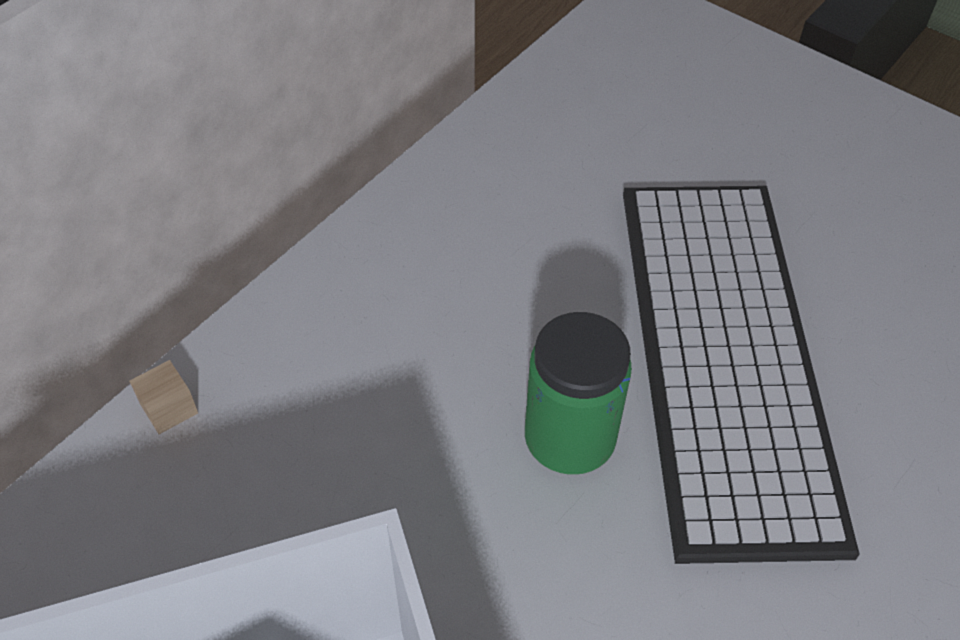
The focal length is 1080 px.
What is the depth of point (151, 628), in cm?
61.5
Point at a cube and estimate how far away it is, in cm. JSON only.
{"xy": [164, 397], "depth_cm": 81.2}
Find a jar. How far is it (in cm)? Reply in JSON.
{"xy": [576, 392], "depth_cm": 72.2}
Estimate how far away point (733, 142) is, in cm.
102.7
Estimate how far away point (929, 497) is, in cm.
80.4
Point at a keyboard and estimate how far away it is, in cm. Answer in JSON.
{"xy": [732, 382], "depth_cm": 84.4}
